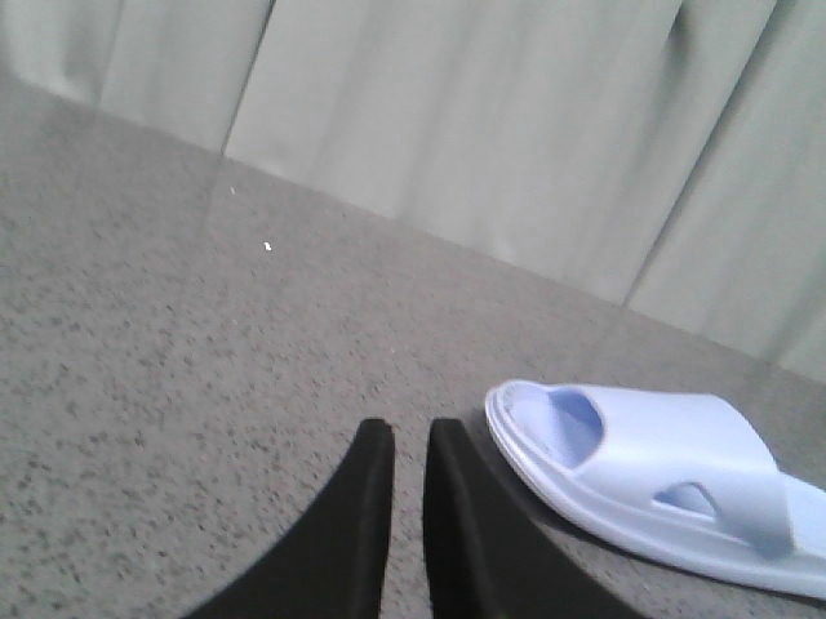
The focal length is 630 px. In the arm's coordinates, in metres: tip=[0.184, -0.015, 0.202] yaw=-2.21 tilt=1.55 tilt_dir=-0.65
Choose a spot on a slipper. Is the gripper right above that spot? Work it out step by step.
Slipper: pixel (671, 479)
Going straight down, the gripper lands: below the picture
Gap right in the picture ≈ 0.145 m
Gap up in the picture ≈ 0.127 m
Picture right, in the arm's axes = (cos(yaw), sin(yaw)) = (cos(-2.21), sin(-2.21)) = (-0.597, -0.803)
Picture up, in the arm's axes = (-sin(yaw), cos(yaw)) = (0.803, -0.597)
Move = gap right × picture right + gap up × picture up = 0.145 × (-0.597, -0.803) + 0.127 × (0.803, -0.597) = (0.015, -0.192) m
New position = tip + move = (0.184, -0.015) + (0.015, -0.192) = (0.199, -0.207) m
Distance to move = √(0.015² + (-0.192)²) = 0.193 m
Lined up (within 0.02 m)? 0.193 ≥ 0.02, so no
